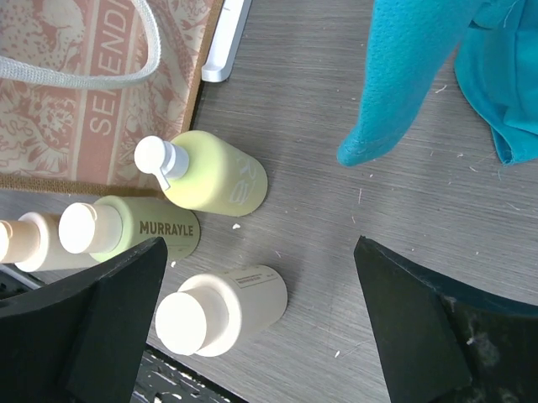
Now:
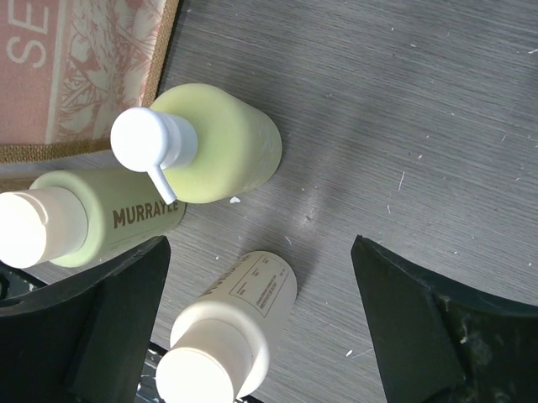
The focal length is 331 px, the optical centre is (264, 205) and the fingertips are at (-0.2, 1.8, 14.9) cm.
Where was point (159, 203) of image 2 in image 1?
[176, 226]
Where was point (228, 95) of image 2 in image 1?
[215, 137]
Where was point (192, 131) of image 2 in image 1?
[185, 153]
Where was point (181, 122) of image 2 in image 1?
[177, 147]
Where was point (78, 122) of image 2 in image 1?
[128, 173]
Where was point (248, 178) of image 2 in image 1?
[230, 191]
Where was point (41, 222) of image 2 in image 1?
[92, 219]
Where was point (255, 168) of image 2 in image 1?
[235, 184]
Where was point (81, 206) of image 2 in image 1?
[119, 216]
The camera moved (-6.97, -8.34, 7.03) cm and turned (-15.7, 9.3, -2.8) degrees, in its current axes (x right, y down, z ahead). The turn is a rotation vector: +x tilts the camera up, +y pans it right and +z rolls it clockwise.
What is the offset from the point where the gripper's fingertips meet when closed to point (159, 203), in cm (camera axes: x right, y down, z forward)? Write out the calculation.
Same point in image 1: (176, 226)
Lens distortion: small
Corrected for the turn = (176, 226) rotated by (15.7, -9.3, 2.8) degrees = (113, 126)
Parallax in y = 126 − 203 = -77 px
Pixels from centre = 126 − 205 = -79 px
Depth = (focal length × move down − pixels from centre × move ahead) ÷ parallax = (331 × (-8.34) − (-79) × 7.03) ÷ (-77) = (-2760.54 − (-555.37)) ÷ (-77) = -2205.17 ÷ (-77) = 28.6 cm
Right of the camera = (x − centre x) × depth ÷ focal length = (159 − 264) × 28.6 ÷ 331 = -9.1 cm
Down from the camera = (y − centre y) × depth ÷ focal length = (203 − 205) × 28.6 ÷ 331 = -0.2 cm
Offset = (right, down, depth) − fingertips = (-9.1, -0.2, 28.6) − (-0.2, 1.8, 14.9) = (-8.9, -2.0, 13.7) cm
Between the fingers? no
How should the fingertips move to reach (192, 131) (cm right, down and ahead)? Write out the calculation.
Same point in image 1: (185, 153)
Lens distortion: small
Corrected for the turn = (185, 153) rotated by (15.7, -9.3, 2.8) degrees = (120, 41)
Parallax in y = 41 − 131 = -90 px
Pixels from centre = 41 − 205 = -164 px
Depth = (focal length × move down − pixels from centre × move ahead) ÷ parallax = (331 × (-8.34) − (-164) × 7.03) ÷ (-90) = (-2760.54 − (-1152.92)) ÷ (-90) = -1607.62 ÷ (-90) = 17.9 cm
Right of the camera = (x − centre x) × depth ÷ focal length = (192 − 264) × 17.9 ÷ 331 = -3.9 cm
Down from the camera = (y − centre y) × depth ÷ focal length = (131 − 205) × 17.9 ÷ 331 = -4.0 cm
Offset = (right, down, depth) − fingertips = (-3.9, -4.0, 17.9) − (-0.2, 1.8, 14.9) = (-3.7, -5.8, 3.0) cm
Between the fingers? no
